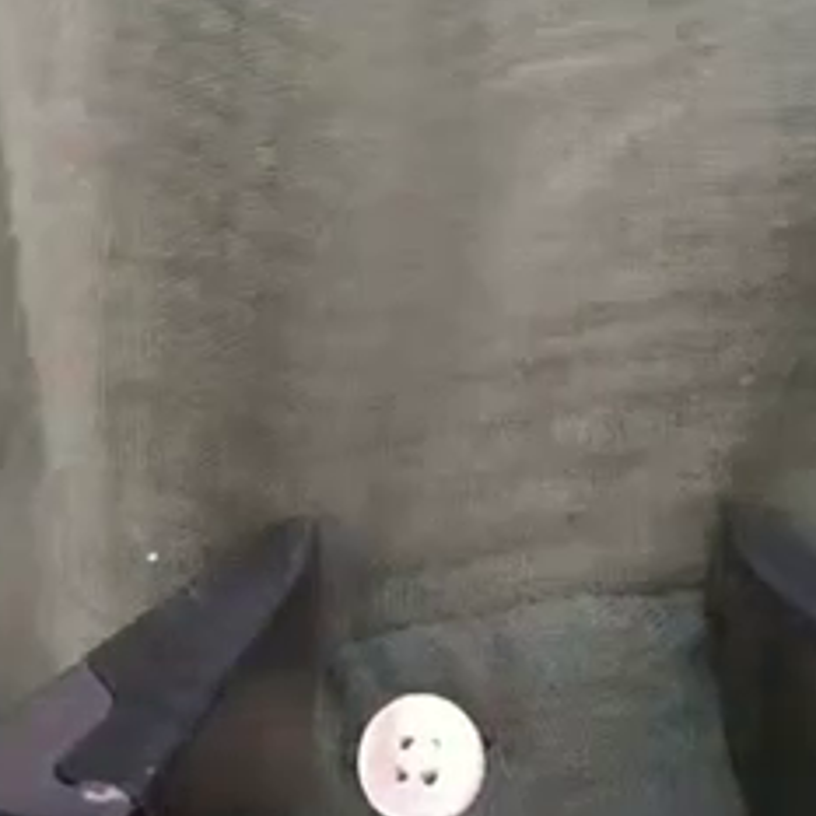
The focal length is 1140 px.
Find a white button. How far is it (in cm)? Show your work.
Position in the image: (415, 761)
Edges: (358, 761), (485, 761)
Size in the image = 485 − 358 = 127 px
True size ≈ 1.1 cm
Depth = focal length × true size ÷ size in the image = 1140 × 1.1 ÷ 127 = 9.9 cm
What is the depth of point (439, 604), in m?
0.102
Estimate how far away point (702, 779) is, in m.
0.098
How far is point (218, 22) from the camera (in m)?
0.098
